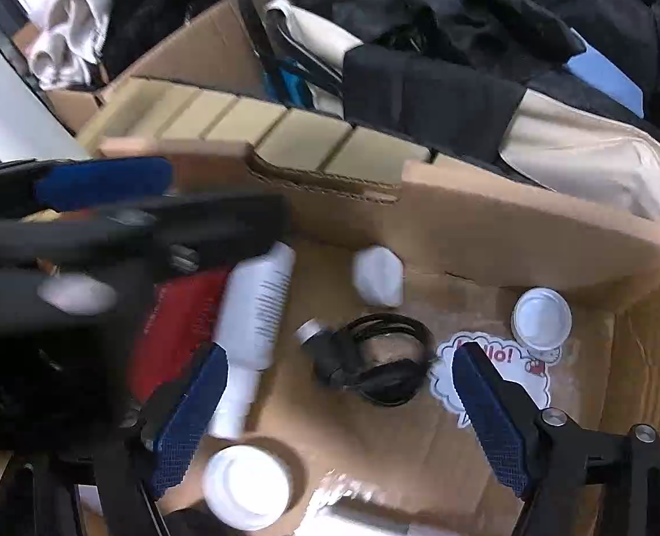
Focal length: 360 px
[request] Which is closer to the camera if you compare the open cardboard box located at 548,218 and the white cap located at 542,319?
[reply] open cardboard box
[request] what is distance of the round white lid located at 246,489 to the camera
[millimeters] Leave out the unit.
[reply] 131
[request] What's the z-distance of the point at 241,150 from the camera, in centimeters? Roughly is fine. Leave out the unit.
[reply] 14
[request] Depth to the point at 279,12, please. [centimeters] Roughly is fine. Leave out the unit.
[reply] 31
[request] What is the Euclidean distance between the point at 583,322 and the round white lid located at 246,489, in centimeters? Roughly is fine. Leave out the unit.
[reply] 17
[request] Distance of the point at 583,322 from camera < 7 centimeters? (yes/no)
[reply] no
